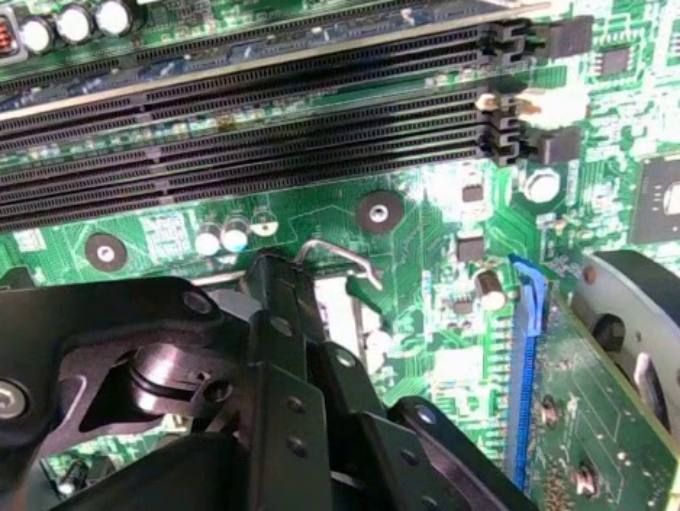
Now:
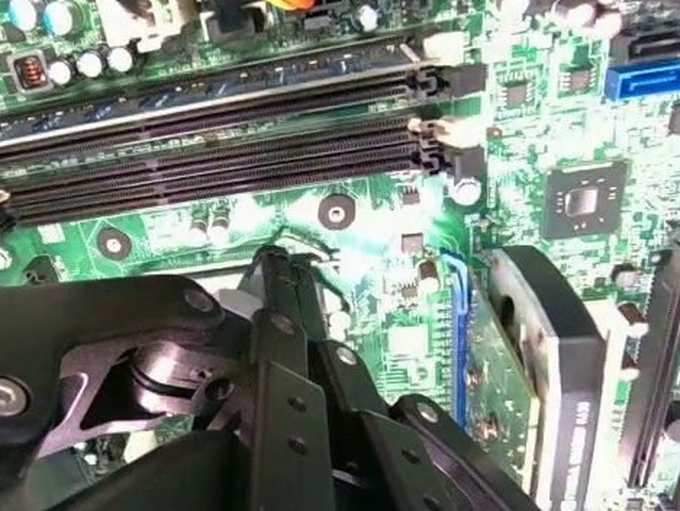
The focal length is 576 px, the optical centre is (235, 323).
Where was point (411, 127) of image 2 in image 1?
[480, 104]
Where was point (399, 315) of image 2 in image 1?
[449, 335]
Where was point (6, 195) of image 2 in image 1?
out of view
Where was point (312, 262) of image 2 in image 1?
[348, 271]
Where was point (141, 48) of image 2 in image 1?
out of view
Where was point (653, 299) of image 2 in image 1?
out of view
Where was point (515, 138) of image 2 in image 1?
[607, 118]
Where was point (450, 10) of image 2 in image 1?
out of view
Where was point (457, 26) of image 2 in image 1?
out of view
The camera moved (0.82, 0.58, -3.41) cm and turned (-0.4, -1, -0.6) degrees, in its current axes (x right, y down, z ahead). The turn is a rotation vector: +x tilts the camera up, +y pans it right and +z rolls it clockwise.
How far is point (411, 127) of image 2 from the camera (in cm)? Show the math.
Same point in image 1: (480, 104)
Lens distortion: small
Corrected for the turn = (480, 104) rotated by (0.4, 1, 0.6) degrees = (495, 100)
Disparity in x = 495 - 411 = 84 px
Pixels from centre = 495 - 235 = 260 px
Depth = (focal length * move right - pixels from centre * move ahead) / disparity = (576 * 0.82 - 260 * (-3.41)) / 84 = (472.32 - (-886.6)) / 84 = 1358.92 / 84 = 16.2 cm
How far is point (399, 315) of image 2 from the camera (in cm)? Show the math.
Same point in image 1: (449, 335)
Lens distortion: small
Corrected for the turn = (449, 335) rotated by (0.4, 1, 0.6) degrees = (460, 333)
Disparity in x = 460 - 399 = 61 px
Pixels from centre = 460 - 235 = 225 px
Depth = (focal length * move right - pixels from centre * move ahead) / disparity = (576 * 0.82 - 225 * (-3.41)) / 61 = (472.32 - (-767.25)) / 61 = 1239.57 / 61 = 20.3 cm
